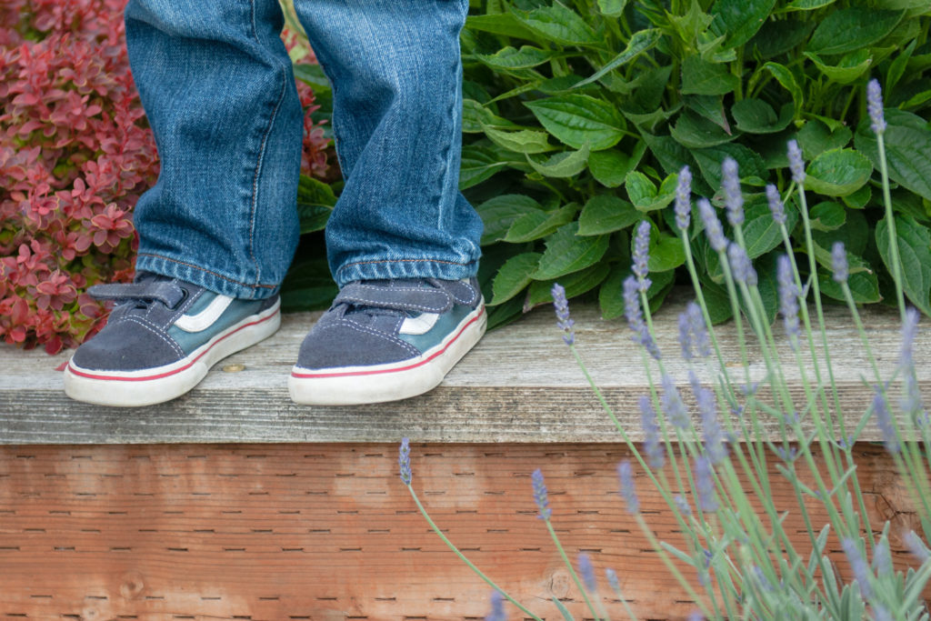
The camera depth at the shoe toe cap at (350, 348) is 79 centimeters.
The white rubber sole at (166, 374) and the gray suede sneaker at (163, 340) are 3 centimeters apart.
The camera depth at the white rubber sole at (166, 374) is 81 centimeters.
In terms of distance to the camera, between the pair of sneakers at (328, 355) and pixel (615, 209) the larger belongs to pixel (615, 209).
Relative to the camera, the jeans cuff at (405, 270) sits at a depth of 84 centimeters.
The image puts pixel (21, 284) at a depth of 94 centimeters.
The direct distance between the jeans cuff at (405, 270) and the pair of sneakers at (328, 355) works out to 9 centimeters.
